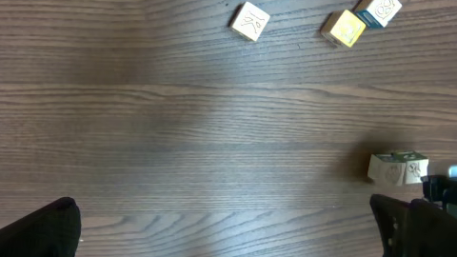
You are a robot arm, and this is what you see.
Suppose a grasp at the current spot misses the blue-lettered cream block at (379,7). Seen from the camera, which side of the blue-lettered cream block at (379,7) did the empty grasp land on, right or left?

Left

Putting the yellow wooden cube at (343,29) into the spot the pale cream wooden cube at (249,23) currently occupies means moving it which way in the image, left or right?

Left

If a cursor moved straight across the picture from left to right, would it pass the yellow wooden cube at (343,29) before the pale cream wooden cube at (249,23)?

No

